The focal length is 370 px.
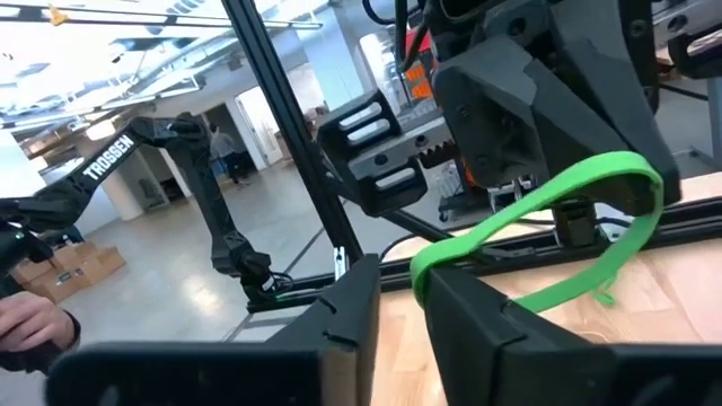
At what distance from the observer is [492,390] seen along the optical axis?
0.198 feet

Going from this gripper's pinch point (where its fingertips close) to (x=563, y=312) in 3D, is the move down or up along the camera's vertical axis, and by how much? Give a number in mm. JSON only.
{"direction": "down", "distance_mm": 117}

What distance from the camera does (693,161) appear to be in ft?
6.913

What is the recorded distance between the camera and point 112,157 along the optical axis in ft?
1.871

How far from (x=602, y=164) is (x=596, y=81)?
0.031 m

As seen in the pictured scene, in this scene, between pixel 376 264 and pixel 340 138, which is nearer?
pixel 376 264

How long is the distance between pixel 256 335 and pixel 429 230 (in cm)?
199.3

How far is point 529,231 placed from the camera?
0.632 m

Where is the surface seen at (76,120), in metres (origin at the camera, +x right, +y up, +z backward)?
(-3.790, 1.126, -4.770)

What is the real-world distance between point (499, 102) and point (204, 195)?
26.16 inches

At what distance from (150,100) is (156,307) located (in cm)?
330.6

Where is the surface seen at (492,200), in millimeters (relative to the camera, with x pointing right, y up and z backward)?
(780, 30, -2187)

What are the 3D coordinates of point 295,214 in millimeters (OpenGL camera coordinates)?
(-793, -113, -4286)

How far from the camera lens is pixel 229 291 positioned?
305.0 centimetres

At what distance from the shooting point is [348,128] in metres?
0.165

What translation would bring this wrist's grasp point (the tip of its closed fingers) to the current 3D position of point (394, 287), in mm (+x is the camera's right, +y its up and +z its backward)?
(46, -127, -541)

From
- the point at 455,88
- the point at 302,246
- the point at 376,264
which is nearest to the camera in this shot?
the point at 376,264

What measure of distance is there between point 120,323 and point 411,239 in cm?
355.1

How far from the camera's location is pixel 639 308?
0.417 meters

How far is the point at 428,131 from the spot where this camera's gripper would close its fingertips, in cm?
7.4

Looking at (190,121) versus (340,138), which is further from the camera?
(190,121)

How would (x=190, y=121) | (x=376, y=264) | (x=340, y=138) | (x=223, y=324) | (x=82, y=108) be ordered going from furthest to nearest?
(x=82, y=108) > (x=223, y=324) > (x=190, y=121) > (x=340, y=138) > (x=376, y=264)

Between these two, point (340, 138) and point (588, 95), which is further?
point (340, 138)

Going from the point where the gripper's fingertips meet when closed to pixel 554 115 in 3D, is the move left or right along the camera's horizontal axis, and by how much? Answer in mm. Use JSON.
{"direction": "right", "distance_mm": 43}

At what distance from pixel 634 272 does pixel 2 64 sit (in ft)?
17.873

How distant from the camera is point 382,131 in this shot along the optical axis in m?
0.167

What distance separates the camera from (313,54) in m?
5.326
